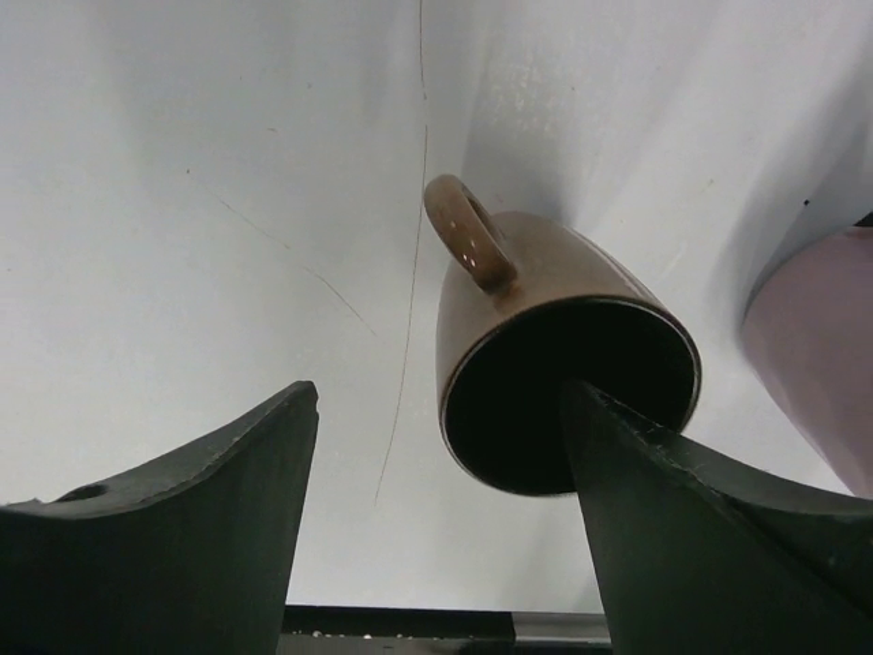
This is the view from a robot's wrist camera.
Q1. Reading across the image the way English is read, which one comes later, the mauve mug at <808, 326> or the tan mug at <540, 310>?
A1. The mauve mug.

Q2. If the gripper moved a little to the right in this view, would it get closer to the mauve mug at <808, 326>?
A2. Yes.

